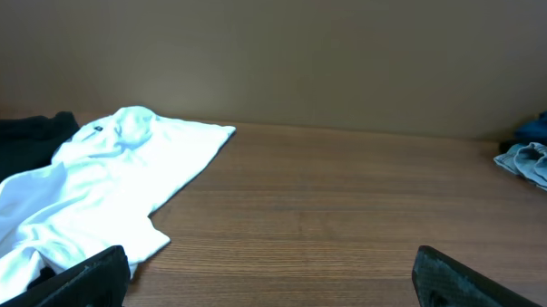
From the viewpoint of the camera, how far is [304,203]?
1.336 feet

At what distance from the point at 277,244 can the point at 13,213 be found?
0.263 metres

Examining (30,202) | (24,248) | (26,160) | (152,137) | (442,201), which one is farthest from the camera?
(152,137)

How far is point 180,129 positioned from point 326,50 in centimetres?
31.5

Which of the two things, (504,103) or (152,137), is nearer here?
(152,137)

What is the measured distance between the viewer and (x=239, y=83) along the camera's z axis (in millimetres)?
586

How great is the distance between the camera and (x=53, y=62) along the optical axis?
542 mm

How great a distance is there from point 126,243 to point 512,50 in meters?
0.756

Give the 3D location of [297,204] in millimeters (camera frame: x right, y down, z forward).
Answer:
(32, 70, 403)

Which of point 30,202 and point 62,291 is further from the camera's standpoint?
point 30,202

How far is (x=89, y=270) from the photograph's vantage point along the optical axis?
2.96 inches

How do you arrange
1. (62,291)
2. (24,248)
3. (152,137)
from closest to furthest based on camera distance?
(62,291), (24,248), (152,137)

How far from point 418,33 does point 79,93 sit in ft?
2.188

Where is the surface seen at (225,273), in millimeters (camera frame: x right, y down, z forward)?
(-48, 121, 293)

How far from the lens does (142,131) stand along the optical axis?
50.4 centimetres

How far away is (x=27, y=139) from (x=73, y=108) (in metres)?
0.156

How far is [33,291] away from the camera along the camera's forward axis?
0.211ft

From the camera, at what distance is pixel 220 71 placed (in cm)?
57.0

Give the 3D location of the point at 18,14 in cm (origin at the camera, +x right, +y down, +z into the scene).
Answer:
(-43.2, -23.7, 49.7)

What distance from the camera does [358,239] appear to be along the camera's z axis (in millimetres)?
356

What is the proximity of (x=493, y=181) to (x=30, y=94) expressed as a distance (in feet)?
2.914

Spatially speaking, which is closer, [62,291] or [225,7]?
[62,291]

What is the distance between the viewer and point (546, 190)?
0.514m
